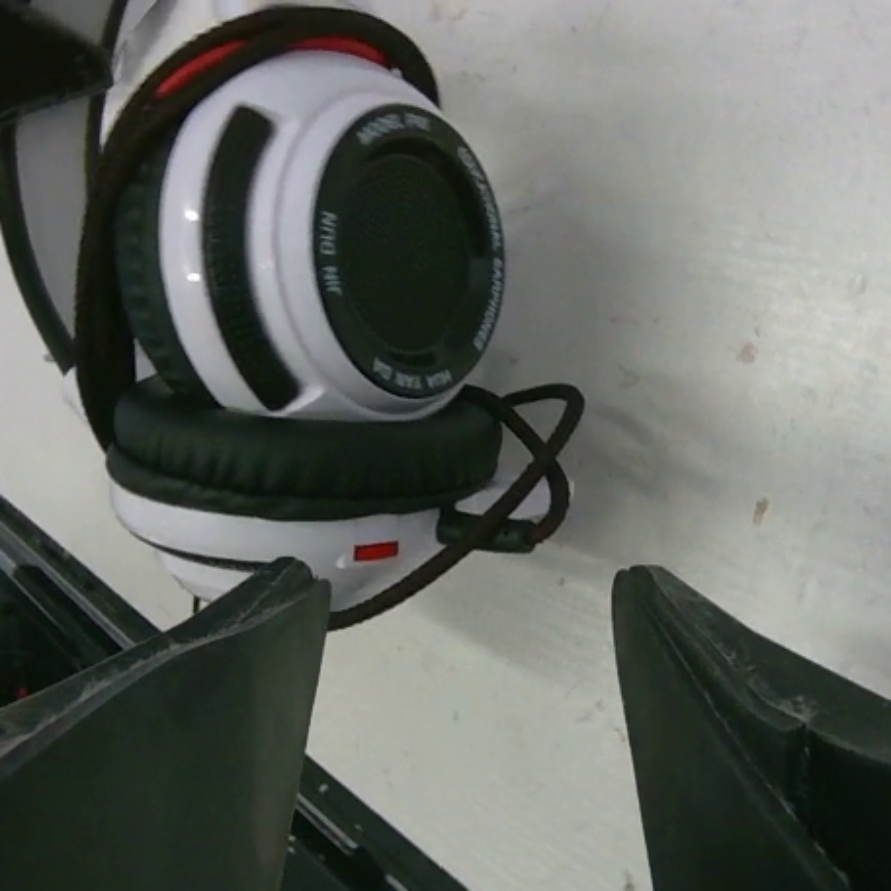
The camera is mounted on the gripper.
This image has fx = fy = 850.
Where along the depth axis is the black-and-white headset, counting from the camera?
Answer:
17.3 cm from the camera.
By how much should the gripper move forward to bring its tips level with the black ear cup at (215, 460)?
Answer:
About 3.8 cm along the axis.
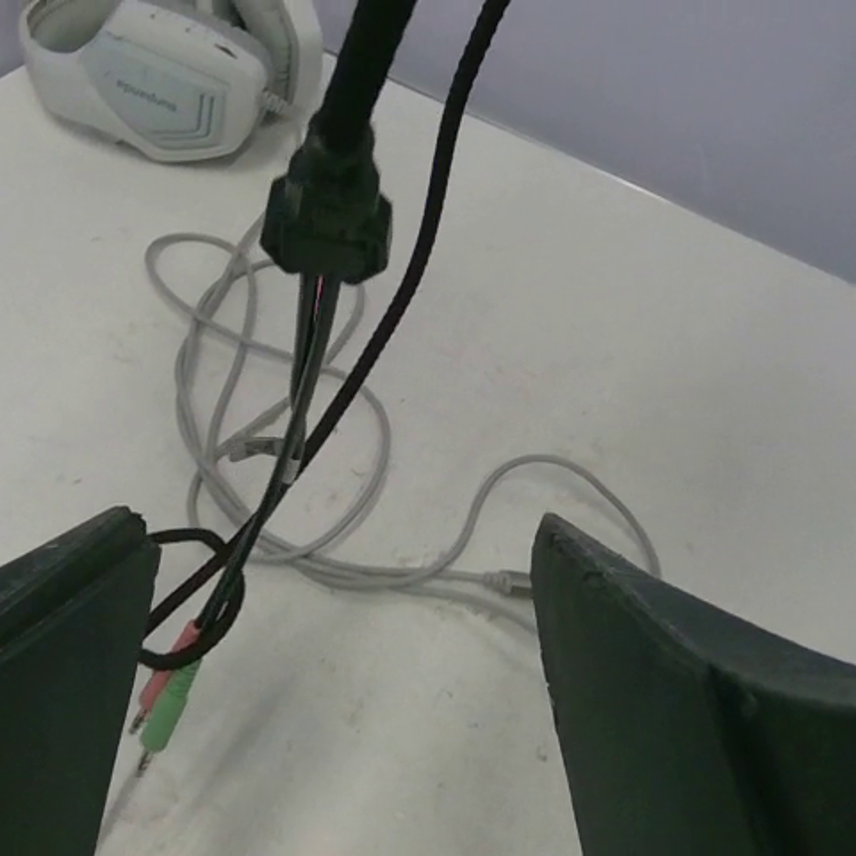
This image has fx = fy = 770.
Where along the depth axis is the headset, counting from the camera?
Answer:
45.5 cm from the camera.
